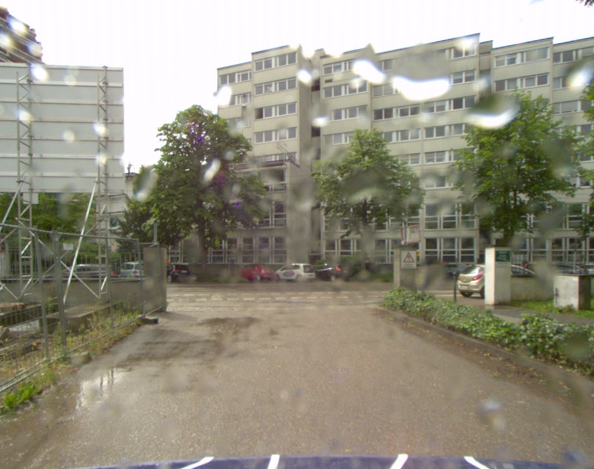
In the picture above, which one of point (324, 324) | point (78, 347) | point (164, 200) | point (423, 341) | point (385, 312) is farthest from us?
point (164, 200)

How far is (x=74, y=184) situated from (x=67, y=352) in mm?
5866

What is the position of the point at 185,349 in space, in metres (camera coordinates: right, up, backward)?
(-2.07, -2.13, -6.71)

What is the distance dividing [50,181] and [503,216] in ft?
119

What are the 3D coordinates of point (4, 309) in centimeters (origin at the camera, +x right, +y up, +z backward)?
(-716, -181, -871)

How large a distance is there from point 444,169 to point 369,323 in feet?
123

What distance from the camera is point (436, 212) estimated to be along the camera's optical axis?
4699 centimetres

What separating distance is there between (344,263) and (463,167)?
13951mm

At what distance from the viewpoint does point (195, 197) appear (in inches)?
1071

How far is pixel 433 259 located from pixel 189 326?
37.8m

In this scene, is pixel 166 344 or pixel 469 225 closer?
pixel 166 344

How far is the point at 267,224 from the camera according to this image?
1522 inches

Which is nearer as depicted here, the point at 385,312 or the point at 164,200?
the point at 385,312

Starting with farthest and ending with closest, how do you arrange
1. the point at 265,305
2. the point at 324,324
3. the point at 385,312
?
the point at 265,305
the point at 385,312
the point at 324,324

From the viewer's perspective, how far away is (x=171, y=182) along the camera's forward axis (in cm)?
2841

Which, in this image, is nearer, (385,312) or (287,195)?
(385,312)

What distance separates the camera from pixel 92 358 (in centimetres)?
559

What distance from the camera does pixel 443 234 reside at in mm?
42320

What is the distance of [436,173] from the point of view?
4299cm

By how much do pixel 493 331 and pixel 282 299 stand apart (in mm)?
11271

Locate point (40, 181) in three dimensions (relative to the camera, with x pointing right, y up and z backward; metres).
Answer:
(-6.95, 1.43, -9.99)

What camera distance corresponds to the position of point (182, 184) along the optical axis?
32.3 m

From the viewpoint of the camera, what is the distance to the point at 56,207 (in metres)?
29.7
